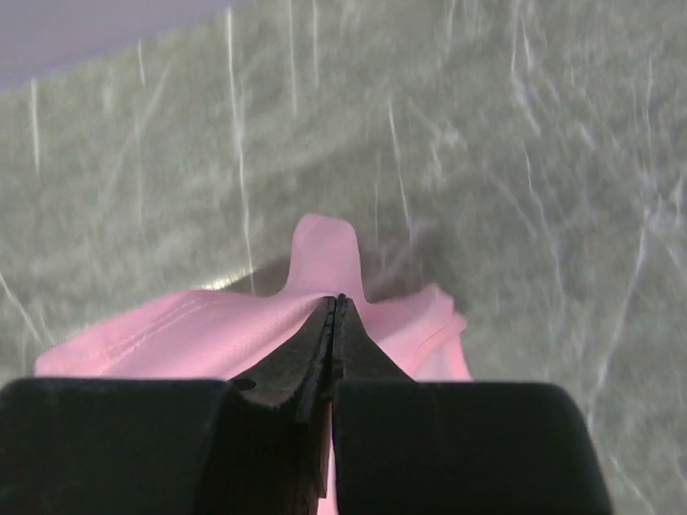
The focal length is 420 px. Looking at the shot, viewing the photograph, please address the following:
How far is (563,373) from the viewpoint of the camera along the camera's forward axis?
31.1 cm

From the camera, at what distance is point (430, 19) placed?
303mm

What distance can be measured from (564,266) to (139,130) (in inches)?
12.80

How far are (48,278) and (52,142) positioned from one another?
0.324 feet

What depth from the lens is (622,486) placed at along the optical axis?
31.4 cm

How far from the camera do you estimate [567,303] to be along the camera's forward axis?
0.310 metres

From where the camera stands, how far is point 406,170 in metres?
0.306

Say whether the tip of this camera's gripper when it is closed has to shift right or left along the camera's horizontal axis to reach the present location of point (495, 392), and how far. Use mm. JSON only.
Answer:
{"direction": "right", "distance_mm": 17}

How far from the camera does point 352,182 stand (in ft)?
1.002

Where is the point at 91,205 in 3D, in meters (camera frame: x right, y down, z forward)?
(-0.189, -0.036, 0.303)

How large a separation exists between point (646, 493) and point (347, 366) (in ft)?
1.165

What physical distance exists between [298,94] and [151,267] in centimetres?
16.4

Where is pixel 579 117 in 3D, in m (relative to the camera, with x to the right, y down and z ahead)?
(0.166, -0.101, 0.306)

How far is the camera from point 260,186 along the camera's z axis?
304 millimetres

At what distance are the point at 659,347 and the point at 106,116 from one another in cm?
44.0

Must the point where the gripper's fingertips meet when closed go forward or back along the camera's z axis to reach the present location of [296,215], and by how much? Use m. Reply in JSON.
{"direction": "forward", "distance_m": 0.156}

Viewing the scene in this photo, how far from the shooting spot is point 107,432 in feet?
0.103

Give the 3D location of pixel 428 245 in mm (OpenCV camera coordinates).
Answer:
(56, -7, 307)

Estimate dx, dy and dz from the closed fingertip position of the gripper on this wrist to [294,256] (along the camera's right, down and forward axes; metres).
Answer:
(-0.034, -0.017, 0.144)

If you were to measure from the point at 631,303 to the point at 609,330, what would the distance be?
2.7 centimetres

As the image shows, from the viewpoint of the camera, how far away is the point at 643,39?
1.003 feet

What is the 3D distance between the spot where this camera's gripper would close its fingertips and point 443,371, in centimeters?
17.6
